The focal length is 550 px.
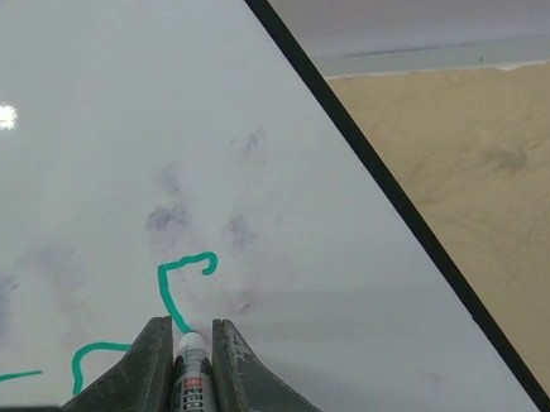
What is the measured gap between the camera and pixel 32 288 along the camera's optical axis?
0.154m

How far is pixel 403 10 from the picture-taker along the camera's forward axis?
401mm

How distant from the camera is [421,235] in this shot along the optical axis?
17.3 centimetres

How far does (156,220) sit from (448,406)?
0.113 meters

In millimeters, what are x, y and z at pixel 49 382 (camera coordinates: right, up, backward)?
(-69, -54, -159)

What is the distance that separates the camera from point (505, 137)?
0.340 m

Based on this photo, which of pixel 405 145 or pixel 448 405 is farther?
pixel 405 145

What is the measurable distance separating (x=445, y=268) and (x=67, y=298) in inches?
4.56

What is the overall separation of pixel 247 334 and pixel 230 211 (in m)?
0.038

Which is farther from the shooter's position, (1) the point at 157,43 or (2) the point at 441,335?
(2) the point at 441,335

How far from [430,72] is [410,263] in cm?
24.4

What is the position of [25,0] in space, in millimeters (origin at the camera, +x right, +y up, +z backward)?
(-68, 57, -146)

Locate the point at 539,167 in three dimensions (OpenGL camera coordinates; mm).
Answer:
(143, 20, -322)

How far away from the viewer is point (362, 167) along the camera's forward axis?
16.7cm

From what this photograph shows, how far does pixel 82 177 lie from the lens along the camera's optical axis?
6.03 inches

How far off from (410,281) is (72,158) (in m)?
0.108

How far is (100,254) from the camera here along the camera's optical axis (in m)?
0.157

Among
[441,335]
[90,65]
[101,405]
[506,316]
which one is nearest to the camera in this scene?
[101,405]

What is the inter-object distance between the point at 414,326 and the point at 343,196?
0.158 ft

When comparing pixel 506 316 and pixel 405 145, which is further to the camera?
pixel 405 145

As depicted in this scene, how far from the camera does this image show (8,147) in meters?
0.149

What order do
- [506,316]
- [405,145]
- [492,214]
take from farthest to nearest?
[405,145] > [492,214] > [506,316]

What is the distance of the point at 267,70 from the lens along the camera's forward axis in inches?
6.21
